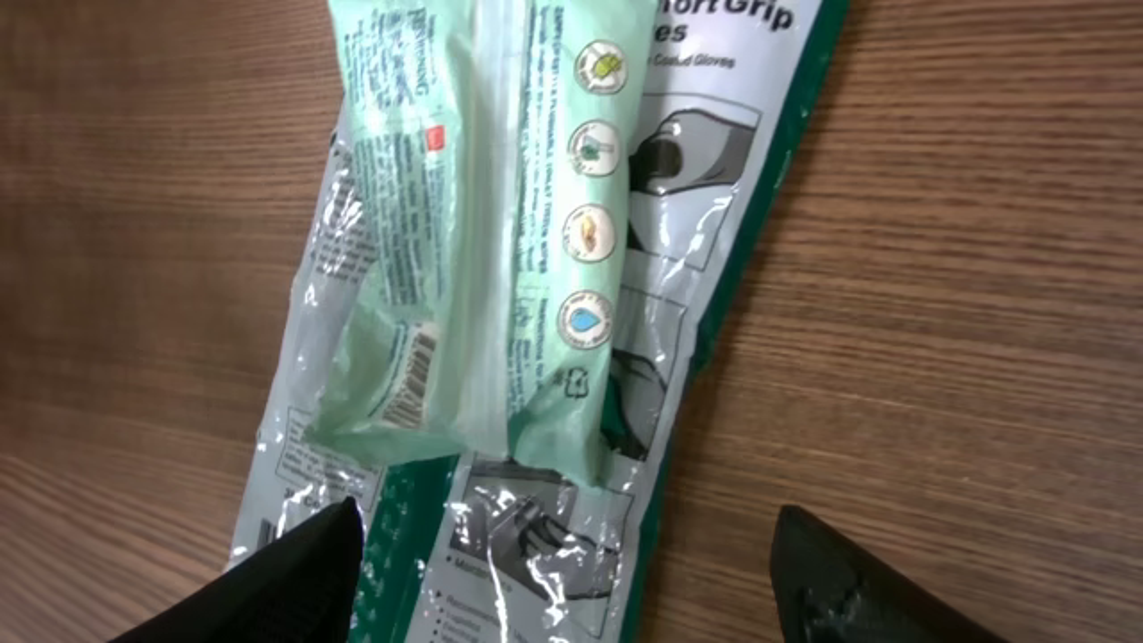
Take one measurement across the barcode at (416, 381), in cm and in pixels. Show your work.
True size ~ 2.4 cm
Edges: (397, 426), (435, 337)
Apparent size = sqrt((435 - 397)**2 + (426 - 337)**2) = 97 px
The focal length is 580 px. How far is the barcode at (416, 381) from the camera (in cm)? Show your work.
Distance = focal length * true size / apparent size = 580 * 2.4 / 97 = 14.4 cm
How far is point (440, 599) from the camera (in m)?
0.165
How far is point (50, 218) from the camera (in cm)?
25.7
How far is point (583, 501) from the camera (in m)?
0.146
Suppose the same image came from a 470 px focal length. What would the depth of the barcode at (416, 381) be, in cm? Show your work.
Distance = focal length * true size / apparent size = 470 * 2.4 / 97 = 11.6 cm
